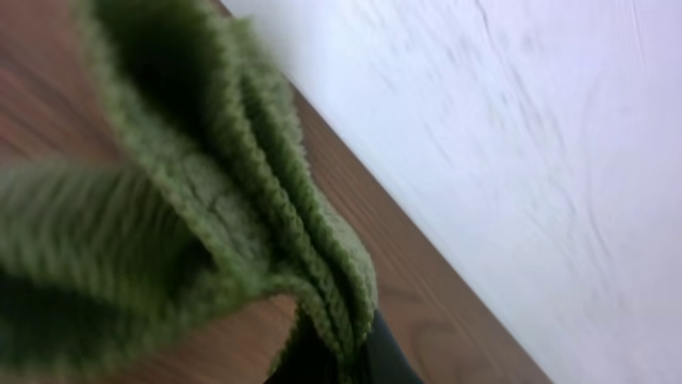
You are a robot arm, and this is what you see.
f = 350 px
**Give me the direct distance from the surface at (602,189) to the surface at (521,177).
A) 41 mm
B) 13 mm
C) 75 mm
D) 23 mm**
C)

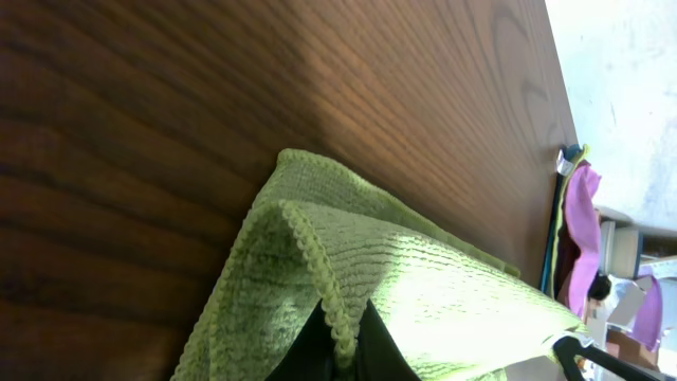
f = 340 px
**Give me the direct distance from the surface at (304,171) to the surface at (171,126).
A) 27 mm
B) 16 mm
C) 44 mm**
C)

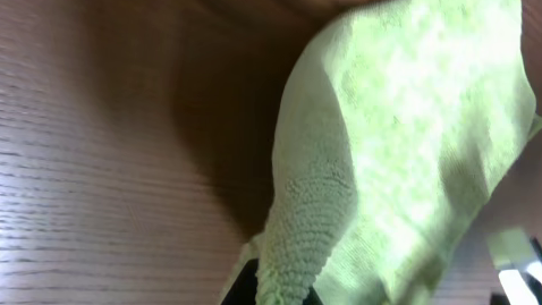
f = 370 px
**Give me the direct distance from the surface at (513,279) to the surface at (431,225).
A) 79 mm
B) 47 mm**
A)

